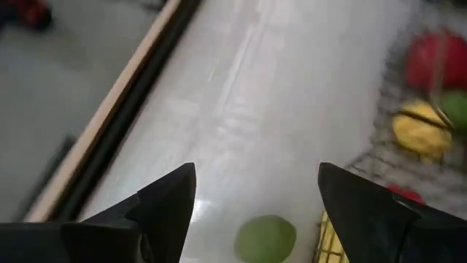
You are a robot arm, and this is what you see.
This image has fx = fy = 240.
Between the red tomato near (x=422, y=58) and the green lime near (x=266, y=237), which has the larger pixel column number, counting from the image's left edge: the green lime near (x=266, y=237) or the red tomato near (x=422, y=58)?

The red tomato

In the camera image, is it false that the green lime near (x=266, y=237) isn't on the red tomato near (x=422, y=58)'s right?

No

